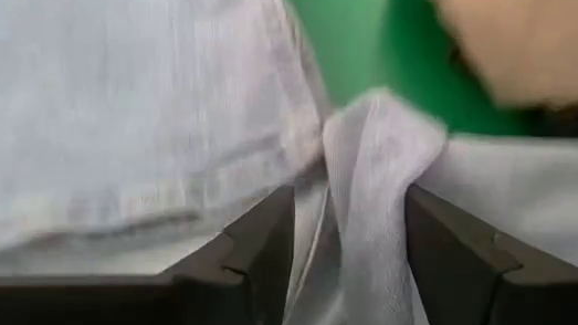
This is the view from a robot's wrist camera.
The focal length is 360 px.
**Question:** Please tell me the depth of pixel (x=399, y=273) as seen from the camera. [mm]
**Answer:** I'd say 107 mm.

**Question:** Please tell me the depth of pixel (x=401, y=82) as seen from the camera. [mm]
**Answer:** I'd say 211 mm.

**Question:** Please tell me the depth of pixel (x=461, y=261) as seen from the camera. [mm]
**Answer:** I'd say 70 mm.

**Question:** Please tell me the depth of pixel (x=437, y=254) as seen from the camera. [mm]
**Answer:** I'd say 81 mm.

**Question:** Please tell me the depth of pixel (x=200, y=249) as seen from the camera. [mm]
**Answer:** I'd say 68 mm.

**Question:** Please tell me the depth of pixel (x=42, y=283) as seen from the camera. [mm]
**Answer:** I'd say 38 mm.

